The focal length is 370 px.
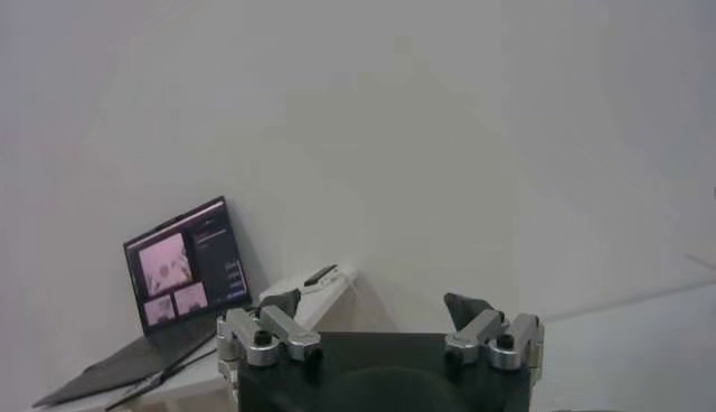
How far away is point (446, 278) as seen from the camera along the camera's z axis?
69.7 centimetres

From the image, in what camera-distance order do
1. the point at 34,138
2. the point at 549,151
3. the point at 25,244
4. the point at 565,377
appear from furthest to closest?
the point at 25,244 → the point at 34,138 → the point at 549,151 → the point at 565,377

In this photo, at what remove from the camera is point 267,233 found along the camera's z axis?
2.664ft

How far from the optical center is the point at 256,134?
2.567ft

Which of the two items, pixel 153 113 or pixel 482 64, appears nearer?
pixel 482 64

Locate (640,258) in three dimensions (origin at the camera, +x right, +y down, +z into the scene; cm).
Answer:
(45.3, 8.1, 58.8)

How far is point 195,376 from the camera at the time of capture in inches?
19.68

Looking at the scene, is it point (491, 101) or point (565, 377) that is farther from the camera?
point (491, 101)

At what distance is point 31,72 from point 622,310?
145.0 cm

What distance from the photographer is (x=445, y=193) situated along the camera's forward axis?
2.204ft

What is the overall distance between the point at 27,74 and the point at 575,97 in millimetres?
1311

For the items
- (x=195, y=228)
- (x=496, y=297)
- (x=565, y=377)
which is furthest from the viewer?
(x=195, y=228)

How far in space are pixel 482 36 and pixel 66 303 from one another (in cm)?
131.0

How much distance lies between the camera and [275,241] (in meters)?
0.808

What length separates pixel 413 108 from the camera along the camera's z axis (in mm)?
667

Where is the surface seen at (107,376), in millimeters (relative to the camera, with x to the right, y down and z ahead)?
(-464, 310, 670)

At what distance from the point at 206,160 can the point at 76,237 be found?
519mm

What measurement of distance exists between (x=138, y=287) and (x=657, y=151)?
1.134 metres

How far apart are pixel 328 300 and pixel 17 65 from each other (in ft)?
3.561

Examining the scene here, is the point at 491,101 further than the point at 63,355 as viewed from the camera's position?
No

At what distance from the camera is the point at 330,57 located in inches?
27.68

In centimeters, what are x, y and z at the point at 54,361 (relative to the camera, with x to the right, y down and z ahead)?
(-96.6, 48.3, 115.1)

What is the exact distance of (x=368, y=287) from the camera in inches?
29.69
